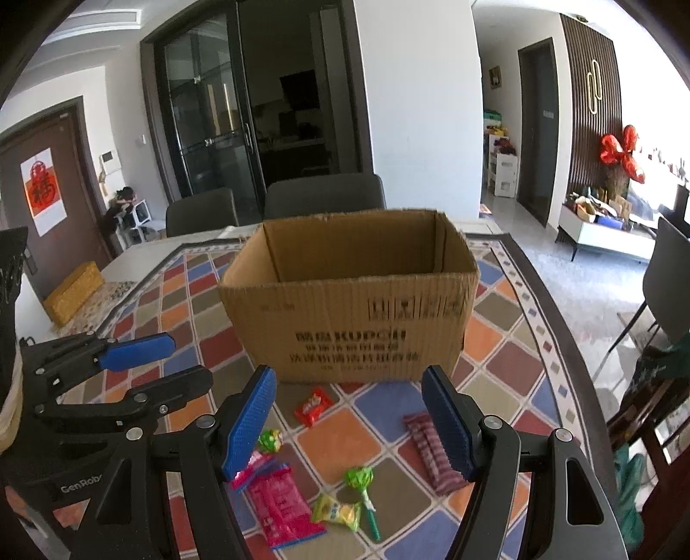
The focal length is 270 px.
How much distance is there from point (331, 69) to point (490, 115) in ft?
9.851

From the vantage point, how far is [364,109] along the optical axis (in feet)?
3.582

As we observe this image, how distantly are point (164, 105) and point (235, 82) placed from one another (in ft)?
2.145

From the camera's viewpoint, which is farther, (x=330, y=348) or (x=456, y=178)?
(x=456, y=178)

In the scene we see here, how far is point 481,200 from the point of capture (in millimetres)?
2829

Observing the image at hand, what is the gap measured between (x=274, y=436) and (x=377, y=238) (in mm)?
260

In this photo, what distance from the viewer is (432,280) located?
196 millimetres

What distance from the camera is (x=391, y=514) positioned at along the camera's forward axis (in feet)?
0.582

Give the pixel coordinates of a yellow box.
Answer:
[73,293]

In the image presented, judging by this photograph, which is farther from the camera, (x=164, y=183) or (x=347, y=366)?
(x=164, y=183)

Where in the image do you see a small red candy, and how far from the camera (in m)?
(314, 405), 0.267 m

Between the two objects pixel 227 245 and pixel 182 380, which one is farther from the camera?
pixel 227 245

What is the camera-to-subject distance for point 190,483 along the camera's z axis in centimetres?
4.8

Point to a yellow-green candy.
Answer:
(337, 513)

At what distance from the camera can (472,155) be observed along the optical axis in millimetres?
1144

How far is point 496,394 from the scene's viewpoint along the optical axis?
0.259 meters

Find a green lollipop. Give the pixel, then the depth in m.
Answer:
[360,480], 0.192 m

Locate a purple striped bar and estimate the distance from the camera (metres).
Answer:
(434, 452), 0.213 metres

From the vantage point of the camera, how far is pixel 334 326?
0.769 ft

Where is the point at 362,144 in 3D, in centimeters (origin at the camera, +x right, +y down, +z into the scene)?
(6.9, -79.0, 121.4)

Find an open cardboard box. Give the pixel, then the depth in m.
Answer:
[349,310], 0.221 m

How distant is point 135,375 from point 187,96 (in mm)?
1912

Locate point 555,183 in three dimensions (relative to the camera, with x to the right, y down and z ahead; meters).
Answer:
(1.996, -1.094, 1.819)
